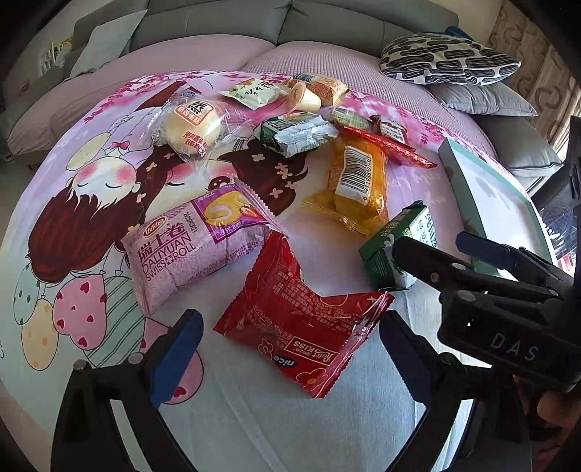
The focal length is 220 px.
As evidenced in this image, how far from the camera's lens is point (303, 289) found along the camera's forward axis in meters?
0.098

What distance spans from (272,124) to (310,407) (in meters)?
0.229

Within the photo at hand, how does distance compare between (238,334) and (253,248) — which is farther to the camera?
(253,248)

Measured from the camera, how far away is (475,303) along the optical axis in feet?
0.180

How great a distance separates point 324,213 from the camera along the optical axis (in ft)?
0.533

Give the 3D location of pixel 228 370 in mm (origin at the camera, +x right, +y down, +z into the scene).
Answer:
(-36, 72, 117)

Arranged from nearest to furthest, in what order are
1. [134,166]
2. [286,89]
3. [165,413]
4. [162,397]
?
[162,397]
[165,413]
[134,166]
[286,89]

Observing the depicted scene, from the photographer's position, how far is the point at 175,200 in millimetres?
168

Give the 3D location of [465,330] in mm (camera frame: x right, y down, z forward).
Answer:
(61, 28, 56)

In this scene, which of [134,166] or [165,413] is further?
[134,166]

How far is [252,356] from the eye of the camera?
0.403ft

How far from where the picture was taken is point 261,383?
0.380ft

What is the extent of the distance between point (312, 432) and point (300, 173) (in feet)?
0.673

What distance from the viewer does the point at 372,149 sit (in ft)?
0.555

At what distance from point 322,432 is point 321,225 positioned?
15.0 centimetres

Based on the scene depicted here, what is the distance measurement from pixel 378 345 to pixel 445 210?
0.586ft

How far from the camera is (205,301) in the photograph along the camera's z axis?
0.440 feet
